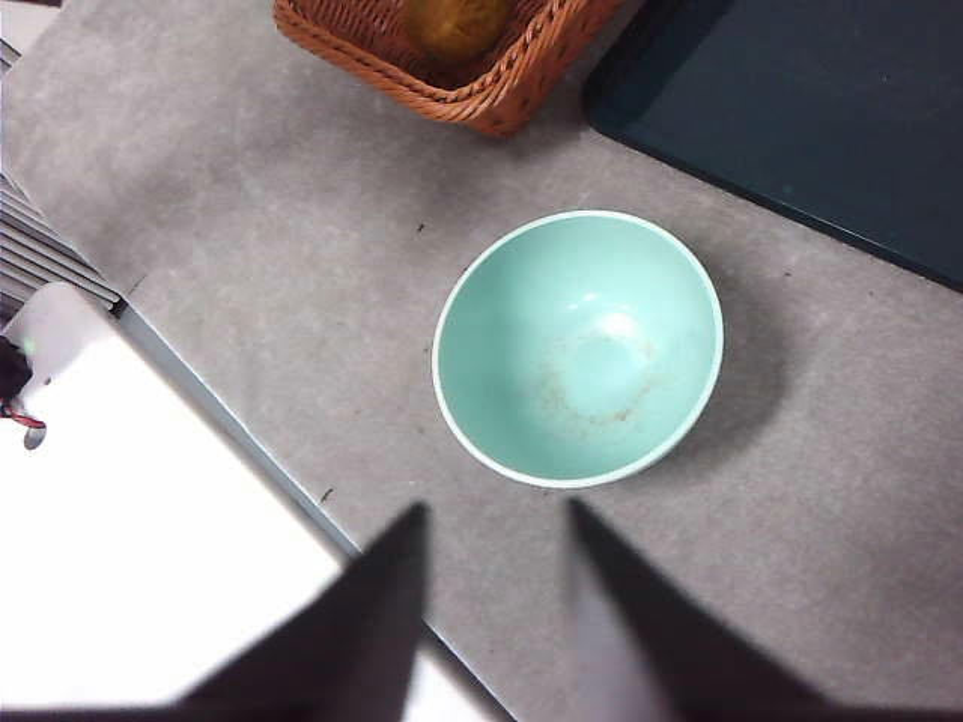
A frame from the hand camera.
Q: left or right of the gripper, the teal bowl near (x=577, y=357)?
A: Right.
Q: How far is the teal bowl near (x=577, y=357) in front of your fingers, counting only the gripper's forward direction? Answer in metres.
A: Approx. 0.204 metres.
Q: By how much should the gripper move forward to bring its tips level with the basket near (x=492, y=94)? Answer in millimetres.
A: Approx. 250 millimetres.
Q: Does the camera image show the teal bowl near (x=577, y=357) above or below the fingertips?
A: Above.
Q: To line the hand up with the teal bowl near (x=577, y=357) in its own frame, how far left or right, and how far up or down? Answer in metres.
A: 0.040 metres to the right / 0.047 metres down.
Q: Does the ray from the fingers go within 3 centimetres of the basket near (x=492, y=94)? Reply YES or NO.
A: NO.
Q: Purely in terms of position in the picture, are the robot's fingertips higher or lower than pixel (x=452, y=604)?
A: Higher.
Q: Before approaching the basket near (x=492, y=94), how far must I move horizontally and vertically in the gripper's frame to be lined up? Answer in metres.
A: 0.001 metres to the left / 0.073 metres up.
